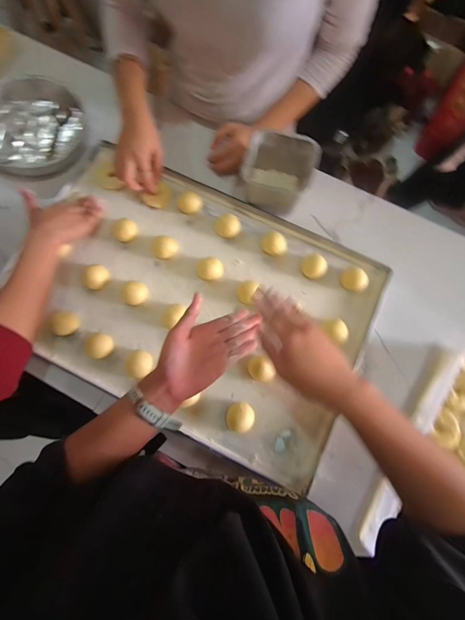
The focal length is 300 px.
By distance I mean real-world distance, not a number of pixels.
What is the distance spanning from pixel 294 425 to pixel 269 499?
20.2 cm

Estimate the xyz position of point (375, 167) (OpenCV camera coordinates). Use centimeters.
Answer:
(76.1, -75.9, 156.8)

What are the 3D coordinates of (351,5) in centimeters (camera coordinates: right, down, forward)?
(19.3, -49.2, 47.8)

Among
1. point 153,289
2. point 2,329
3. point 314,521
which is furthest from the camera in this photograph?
point 153,289

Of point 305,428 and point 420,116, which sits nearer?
point 305,428

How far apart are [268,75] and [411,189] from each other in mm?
1105

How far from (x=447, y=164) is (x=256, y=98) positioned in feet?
3.046

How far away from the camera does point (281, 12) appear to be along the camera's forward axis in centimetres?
43.3

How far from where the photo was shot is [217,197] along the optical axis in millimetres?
574

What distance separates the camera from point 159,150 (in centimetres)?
52.1

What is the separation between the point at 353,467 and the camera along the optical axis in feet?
1.484

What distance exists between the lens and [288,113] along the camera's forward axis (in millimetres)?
588

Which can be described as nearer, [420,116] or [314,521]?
[314,521]

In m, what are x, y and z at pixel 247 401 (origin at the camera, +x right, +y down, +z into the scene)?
(0.025, 0.150, 0.485)

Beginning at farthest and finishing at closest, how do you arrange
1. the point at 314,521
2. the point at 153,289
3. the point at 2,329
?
1. the point at 153,289
2. the point at 2,329
3. the point at 314,521

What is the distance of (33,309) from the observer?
39.9 cm

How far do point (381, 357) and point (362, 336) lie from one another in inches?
1.96

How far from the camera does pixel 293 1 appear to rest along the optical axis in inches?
16.74

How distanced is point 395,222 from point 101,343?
1.914ft

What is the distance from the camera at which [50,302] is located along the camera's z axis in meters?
0.498

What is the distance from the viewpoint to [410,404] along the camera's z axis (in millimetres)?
478

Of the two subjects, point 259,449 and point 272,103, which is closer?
point 259,449

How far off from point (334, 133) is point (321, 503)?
4.679 ft
